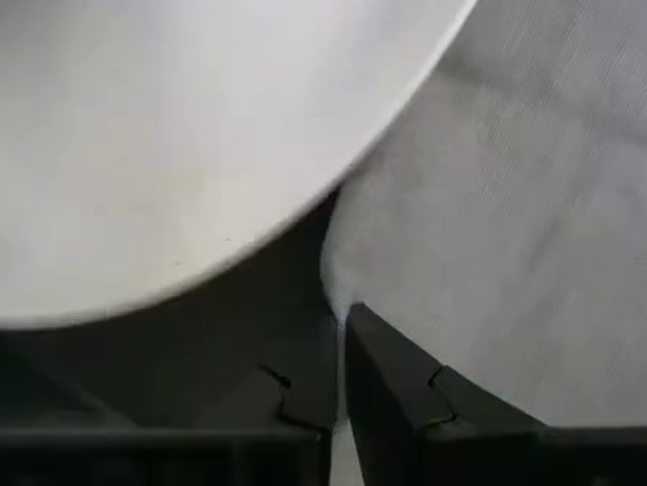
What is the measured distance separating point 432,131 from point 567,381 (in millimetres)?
73

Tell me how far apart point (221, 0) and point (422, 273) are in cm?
8.1

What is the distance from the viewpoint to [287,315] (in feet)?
0.46

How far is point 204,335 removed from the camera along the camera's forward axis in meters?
0.15

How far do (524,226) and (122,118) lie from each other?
101mm

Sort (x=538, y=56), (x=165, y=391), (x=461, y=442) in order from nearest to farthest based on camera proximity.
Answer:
(x=461, y=442) → (x=538, y=56) → (x=165, y=391)

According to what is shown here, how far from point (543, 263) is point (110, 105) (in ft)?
0.37

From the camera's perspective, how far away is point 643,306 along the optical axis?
12.4 centimetres

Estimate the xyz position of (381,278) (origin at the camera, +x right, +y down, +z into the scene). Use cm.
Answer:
(1.5, 0.9, 13.0)

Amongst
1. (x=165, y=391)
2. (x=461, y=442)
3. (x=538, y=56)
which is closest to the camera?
(x=461, y=442)

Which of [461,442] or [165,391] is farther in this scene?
[165,391]

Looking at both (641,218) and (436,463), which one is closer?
(436,463)

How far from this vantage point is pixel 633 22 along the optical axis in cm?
10.6

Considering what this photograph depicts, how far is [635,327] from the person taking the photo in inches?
4.93

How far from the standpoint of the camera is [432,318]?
0.429 feet

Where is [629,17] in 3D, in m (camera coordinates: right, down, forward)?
(0.063, -0.047, 0.106)

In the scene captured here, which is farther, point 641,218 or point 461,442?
point 641,218

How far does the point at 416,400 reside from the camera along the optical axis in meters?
0.07

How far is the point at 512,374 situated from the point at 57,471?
4.77 inches

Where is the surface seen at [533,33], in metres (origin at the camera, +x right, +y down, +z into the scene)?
(0.045, -0.045, 0.110)

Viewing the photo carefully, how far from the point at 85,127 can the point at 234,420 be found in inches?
3.64

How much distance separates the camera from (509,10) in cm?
10.9

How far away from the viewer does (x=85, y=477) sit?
0.107ft
